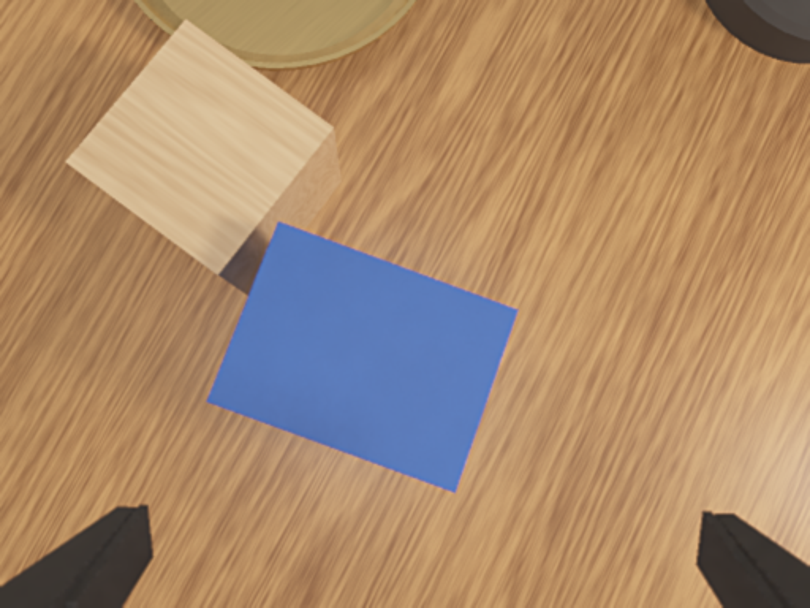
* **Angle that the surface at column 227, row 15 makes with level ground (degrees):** 0 degrees
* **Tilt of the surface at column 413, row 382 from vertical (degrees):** 90 degrees
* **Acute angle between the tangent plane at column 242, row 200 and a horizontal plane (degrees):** 0 degrees
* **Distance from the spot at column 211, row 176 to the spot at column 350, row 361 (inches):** 3 in
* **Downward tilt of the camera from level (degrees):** 83 degrees
